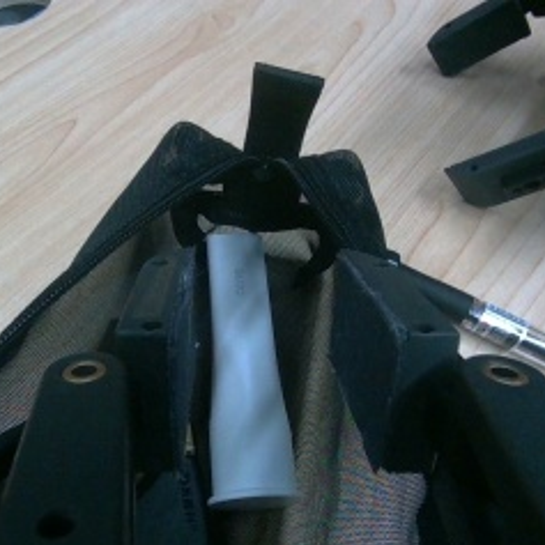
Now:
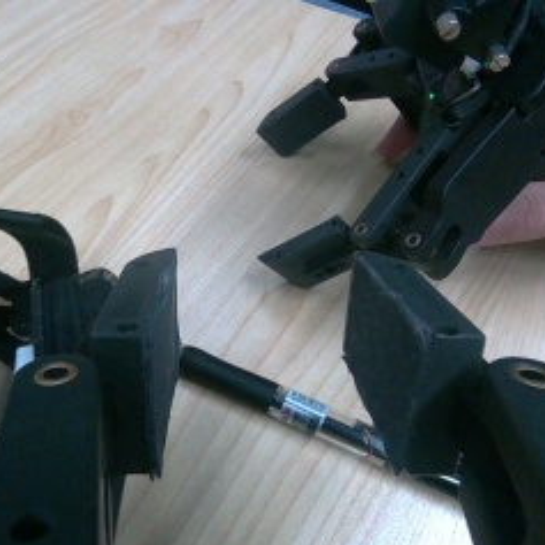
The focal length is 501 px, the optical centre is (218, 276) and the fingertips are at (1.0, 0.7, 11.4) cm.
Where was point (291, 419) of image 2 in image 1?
[487, 333]
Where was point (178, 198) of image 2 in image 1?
[339, 109]
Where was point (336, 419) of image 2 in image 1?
[537, 336]
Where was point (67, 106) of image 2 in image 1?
[211, 7]
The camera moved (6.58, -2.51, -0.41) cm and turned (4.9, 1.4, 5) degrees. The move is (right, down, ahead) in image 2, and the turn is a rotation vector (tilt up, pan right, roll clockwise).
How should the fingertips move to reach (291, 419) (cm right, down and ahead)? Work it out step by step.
Same point in image 1: (487, 333)
Lens distortion: small
Corrected for the turn = (487, 333) rotated by (-4.9, -1.4, -5) degrees = (480, 353)
Shift in x = 480 - 291 = 189 px
Pixels from centre = 480 - 218 = 262 px
Depth = (focal length * move right - pixels from centre * move ahead) / shift = (501 * 6.58 - 262 * (-0.41)) / 189 = (3296.58 - (-107.42)) / 189 = 3404 / 189 = 18.0 cm
Right of the camera = (x - centre x) * depth / focal length = (291 - 218) * 18.0 / 501 = 2.6 cm
Down from the camera = (y - centre y) * depth / focal length = (419 - 276) * 18.0 / 501 = 5.1 cm
Offset = (right, down, depth) - fingertips = (2.6, 5.1, 18.0) - (1.0, 0.7, 11.4) = (1.6, 4.4, 6.6) cm
Between the fingers? no
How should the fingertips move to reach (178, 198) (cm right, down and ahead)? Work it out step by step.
Same point in image 1: (339, 109)
Lens distortion: small
Corrected for the turn = (339, 109) rotated by (-4.9, -1.4, -5) degrees = (311, 147)
Shift in x = 311 - 178 = 133 px
Pixels from centre = 311 - 218 = 93 px
Depth = (focal length * move right - pixels from centre * move ahead) / shift = (501 * 6.58 - 93 * (-0.41)) / 133 = (3296.58 - (-38.13)) / 133 = 3334.71 / 133 = 25.1 cm
Right of the camera = (x - centre x) * depth / focal length = (178 - 218) * 25.1 / 501 = -2.0 cm
Down from the camera = (y - centre y) * depth / focal length = (198 - 276) * 25.1 / 501 = -3.9 cm
Offset = (right, down, depth) - fingertips = (-2.0, -3.9, 25.1) - (1.0, 0.7, 11.4) = (-3.0, -4.6, 13.7) cm
Between the fingers? no
